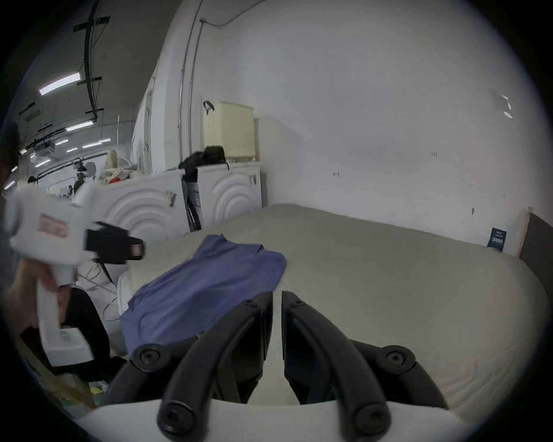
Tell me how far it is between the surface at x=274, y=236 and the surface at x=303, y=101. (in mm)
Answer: They're about 1014 mm apart.
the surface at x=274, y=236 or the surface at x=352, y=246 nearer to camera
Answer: That would be the surface at x=352, y=246.
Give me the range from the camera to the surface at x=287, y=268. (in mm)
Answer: It's about 503 mm away.
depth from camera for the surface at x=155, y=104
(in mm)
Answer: I'd estimate 1319 mm.
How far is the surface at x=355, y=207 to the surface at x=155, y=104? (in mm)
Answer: Looks like 2478 mm.
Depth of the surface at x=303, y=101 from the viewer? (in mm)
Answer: It's roughly 991 mm from the lens.
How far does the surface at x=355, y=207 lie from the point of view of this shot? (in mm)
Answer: Maybe 1006 mm.
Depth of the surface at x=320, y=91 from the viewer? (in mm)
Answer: Somewhere near 890 mm.
